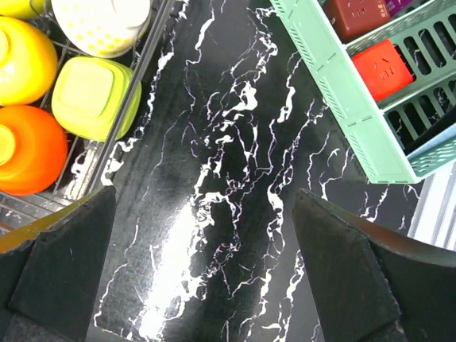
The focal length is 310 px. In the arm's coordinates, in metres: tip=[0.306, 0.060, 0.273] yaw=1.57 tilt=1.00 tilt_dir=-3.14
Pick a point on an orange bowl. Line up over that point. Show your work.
Orange bowl: at (19, 143)
Spot straight below the gripper: (204, 194)
Gap right in the picture ~ -0.196 m
Gap up in the picture ~ 0.055 m
Picture right, in the arm's axes = (cos(yaw), sin(yaw)) = (cos(1.57), sin(1.57)) = (0.001, 1.000)
Picture up, in the arm's axes = (-sin(yaw), cos(yaw)) = (-1.000, 0.001)
Move = gap right * picture right + gap up * picture up = -0.196 * (0.001, 1.000) + 0.055 * (-1.000, 0.001) = (-0.055, -0.196) m
New position = tip + move = (0.306, 0.060) + (-0.055, -0.196) = (0.251, -0.136) m
Distance to move = sqrt((-0.055)**2 + (-0.196)**2) = 0.204 m
Already lined up (within 0.02 m)? 0.204 >= 0.02, so no
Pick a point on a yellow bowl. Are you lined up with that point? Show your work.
Yellow bowl: at (6, 59)
Spot straight below the gripper: (204, 194)
Gap right in the picture ~ -0.218 m
Gap up in the picture ~ 0.150 m
Picture right, in the arm's axes = (cos(yaw), sin(yaw)) = (cos(1.57), sin(1.57)) = (0.001, 1.000)
Picture up, in the arm's axes = (-sin(yaw), cos(yaw)) = (-1.000, 0.001)
Move = gap right * picture right + gap up * picture up = -0.218 * (0.001, 1.000) + 0.150 * (-1.000, 0.001) = (-0.150, -0.218) m
New position = tip + move = (0.306, 0.060) + (-0.150, -0.218) = (0.156, -0.158) m
Distance to move = sqrt((-0.150)**2 + (-0.218)**2) = 0.265 m
Lined up (within 0.02 m)? 0.265 >= 0.02, so no
